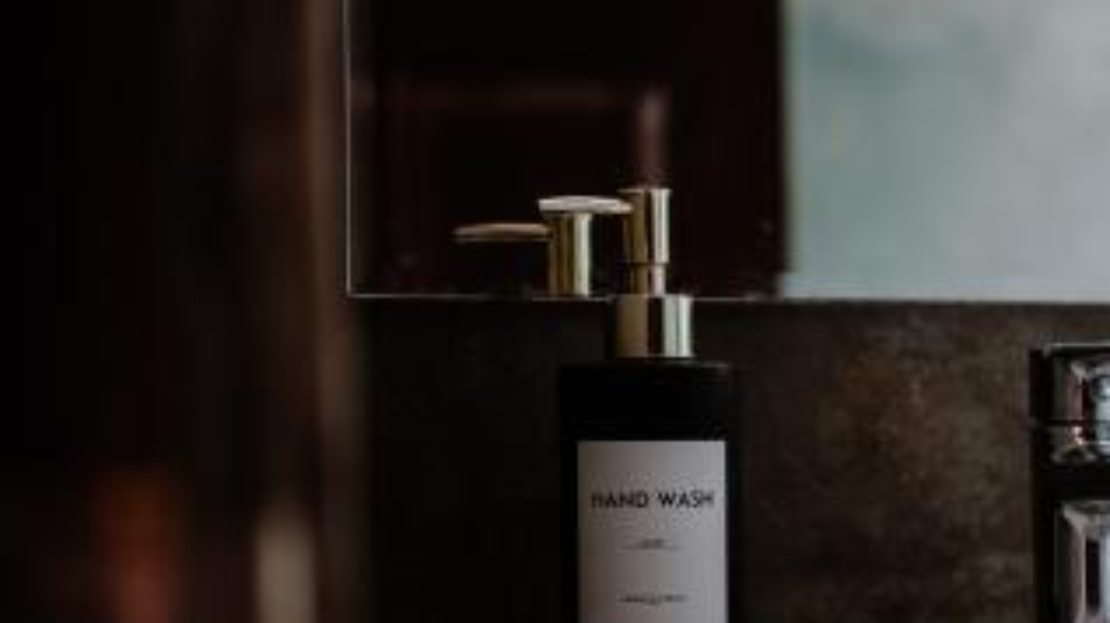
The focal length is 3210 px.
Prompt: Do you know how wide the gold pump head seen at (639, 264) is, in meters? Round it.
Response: 0.05 m

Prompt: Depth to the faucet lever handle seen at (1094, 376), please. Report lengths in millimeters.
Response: 1397 mm

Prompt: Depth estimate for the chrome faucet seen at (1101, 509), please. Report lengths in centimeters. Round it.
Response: 139 cm

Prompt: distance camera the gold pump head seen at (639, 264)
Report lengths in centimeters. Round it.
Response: 132 cm

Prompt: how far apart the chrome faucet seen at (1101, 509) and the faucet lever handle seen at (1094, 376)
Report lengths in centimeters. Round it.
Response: 6 cm

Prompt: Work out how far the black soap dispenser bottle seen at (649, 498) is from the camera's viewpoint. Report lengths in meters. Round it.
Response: 1.30 m

